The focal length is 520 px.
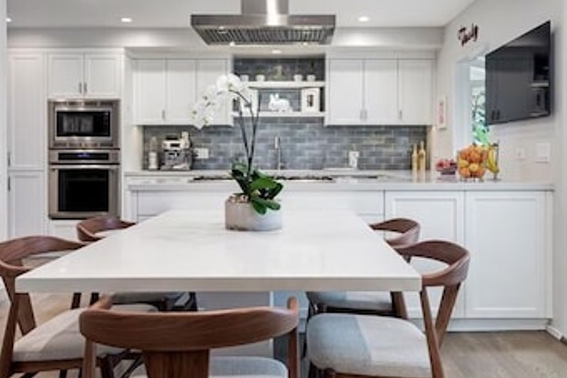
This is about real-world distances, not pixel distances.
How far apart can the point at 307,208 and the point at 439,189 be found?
82 centimetres

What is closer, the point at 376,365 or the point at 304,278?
the point at 304,278

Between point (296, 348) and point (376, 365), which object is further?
point (376, 365)

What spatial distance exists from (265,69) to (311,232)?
171 inches

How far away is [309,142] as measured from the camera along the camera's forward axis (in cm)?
615

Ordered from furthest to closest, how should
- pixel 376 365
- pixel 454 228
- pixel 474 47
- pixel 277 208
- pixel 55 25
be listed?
pixel 55 25 → pixel 474 47 → pixel 454 228 → pixel 277 208 → pixel 376 365

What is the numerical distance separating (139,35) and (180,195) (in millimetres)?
2904

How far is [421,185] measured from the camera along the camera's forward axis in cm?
320

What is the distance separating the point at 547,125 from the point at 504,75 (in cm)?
67

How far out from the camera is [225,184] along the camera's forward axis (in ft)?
11.1

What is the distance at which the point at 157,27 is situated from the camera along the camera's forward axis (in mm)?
5444

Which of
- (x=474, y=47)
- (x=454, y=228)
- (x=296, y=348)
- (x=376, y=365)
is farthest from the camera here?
(x=474, y=47)

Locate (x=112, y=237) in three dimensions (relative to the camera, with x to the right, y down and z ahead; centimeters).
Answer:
(-64, 18, 200)

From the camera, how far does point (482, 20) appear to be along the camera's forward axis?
4.25 metres

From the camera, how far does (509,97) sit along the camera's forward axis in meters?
3.63

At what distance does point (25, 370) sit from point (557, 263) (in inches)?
111

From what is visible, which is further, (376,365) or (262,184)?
(262,184)

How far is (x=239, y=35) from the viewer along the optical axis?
11.3 ft

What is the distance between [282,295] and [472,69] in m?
3.44

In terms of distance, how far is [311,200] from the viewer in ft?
10.8

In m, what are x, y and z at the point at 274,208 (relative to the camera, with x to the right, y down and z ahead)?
(-0.04, 0.08, 2.13)

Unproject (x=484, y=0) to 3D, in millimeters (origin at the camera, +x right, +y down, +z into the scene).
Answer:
(1657, -1556, 4200)

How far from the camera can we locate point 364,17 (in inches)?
197
